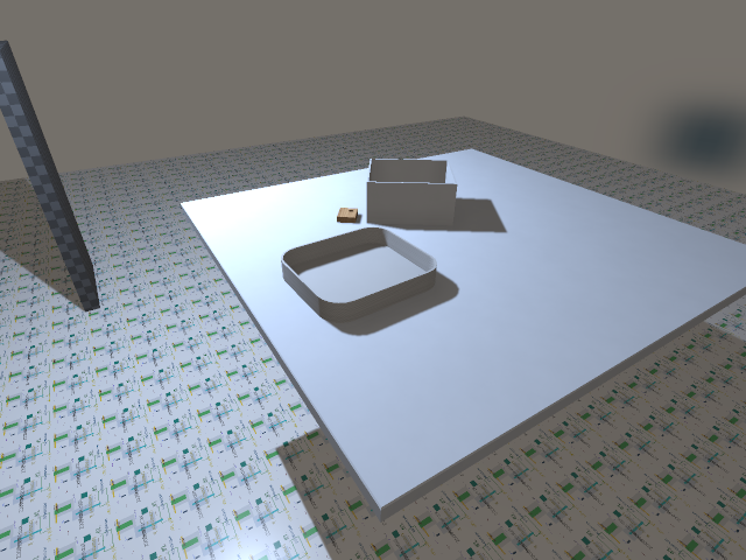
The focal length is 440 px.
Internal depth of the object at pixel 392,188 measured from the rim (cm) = 11.1
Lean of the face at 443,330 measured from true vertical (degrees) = 90
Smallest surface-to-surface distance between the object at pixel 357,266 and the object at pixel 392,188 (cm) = 11.6
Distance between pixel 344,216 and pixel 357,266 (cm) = 24.7
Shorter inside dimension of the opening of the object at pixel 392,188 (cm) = 19.6
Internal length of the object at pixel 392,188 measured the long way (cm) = 22.3
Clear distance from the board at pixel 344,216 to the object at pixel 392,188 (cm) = 2.7
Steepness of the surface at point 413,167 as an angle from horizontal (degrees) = 90
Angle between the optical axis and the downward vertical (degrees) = 58
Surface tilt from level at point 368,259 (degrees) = 0
